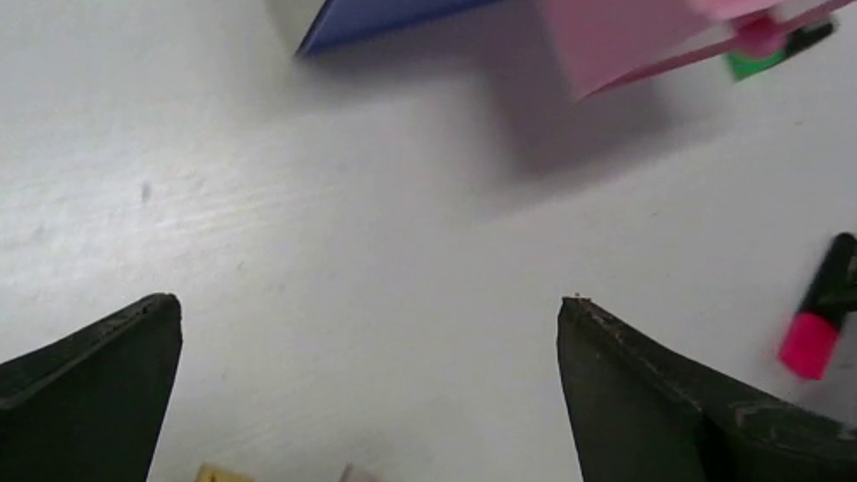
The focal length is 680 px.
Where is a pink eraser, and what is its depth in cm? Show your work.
Location: (806, 350)
Edges: (796, 372), (823, 318)
Apparent size = √((823 − 796)² + (372 − 318)²) = 60 px
Physical size ≈ 3.8 cm
Distance from the camera = focal length × physical size ÷ apparent size = 680 × 3.8 ÷ 60 = 43.1 cm
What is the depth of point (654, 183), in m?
0.397
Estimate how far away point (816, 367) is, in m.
0.403
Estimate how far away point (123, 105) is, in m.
0.293
